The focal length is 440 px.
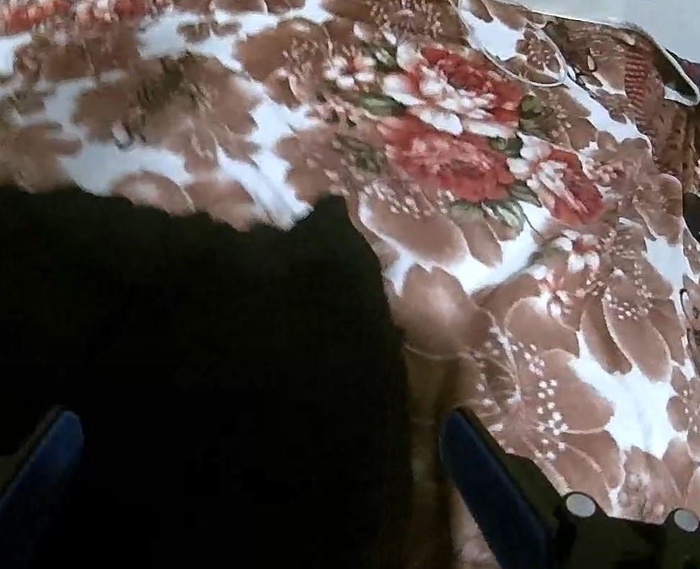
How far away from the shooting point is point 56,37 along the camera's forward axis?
45.2 centimetres

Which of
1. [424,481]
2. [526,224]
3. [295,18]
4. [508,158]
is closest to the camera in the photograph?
[424,481]

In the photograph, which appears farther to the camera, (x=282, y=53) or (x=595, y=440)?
(x=282, y=53)

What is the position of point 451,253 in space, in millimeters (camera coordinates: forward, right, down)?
(336, 79, -24)

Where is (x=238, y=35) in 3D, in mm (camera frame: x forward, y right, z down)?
(494, -131, -326)

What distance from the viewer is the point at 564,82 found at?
1.877 ft

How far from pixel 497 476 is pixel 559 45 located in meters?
0.743

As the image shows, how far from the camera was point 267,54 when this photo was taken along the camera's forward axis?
1.572ft

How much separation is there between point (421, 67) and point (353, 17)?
12.9cm

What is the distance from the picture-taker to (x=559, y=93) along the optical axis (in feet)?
1.815

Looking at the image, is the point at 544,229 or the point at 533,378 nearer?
the point at 533,378

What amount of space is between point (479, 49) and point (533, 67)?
9.5cm

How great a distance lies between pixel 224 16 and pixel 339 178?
14.12 inches

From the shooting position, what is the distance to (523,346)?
28.7cm

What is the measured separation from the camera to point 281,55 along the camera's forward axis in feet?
1.580

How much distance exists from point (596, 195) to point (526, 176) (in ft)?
0.330

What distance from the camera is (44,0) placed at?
490 mm

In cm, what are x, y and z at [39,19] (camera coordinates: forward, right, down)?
(46.7, -46.0, -42.9)

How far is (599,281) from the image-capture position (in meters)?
0.357

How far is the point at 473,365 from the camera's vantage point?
9.57 inches

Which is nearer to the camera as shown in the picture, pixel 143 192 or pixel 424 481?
pixel 424 481

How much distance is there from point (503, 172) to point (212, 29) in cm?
40.9

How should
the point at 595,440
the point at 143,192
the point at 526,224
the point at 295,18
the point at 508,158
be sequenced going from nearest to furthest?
the point at 595,440
the point at 143,192
the point at 526,224
the point at 508,158
the point at 295,18
